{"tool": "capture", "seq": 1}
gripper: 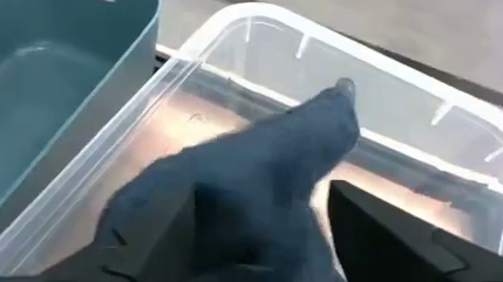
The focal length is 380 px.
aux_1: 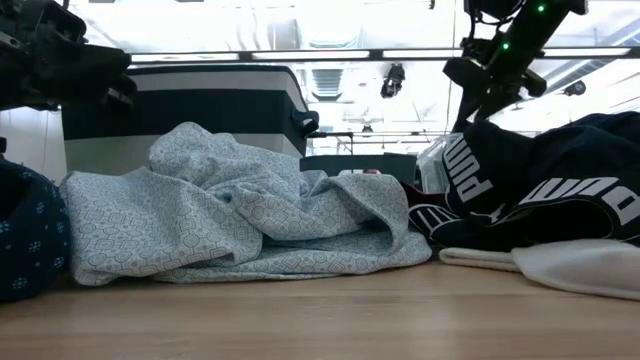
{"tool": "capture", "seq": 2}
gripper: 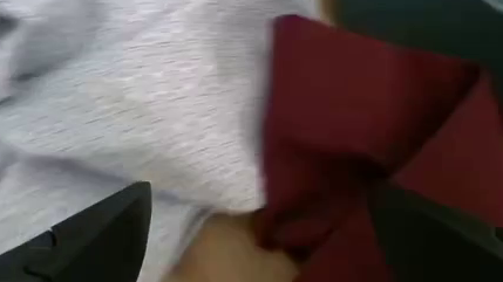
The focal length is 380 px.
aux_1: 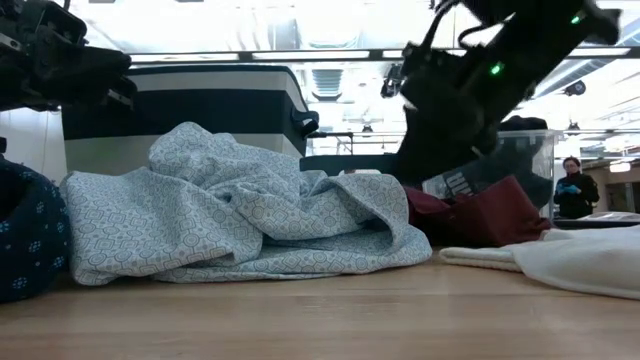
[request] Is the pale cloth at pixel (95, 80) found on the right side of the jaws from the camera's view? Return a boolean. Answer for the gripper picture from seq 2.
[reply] false
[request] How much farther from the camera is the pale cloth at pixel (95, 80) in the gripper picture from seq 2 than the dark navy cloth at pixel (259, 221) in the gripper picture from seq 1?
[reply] 3.2 cm
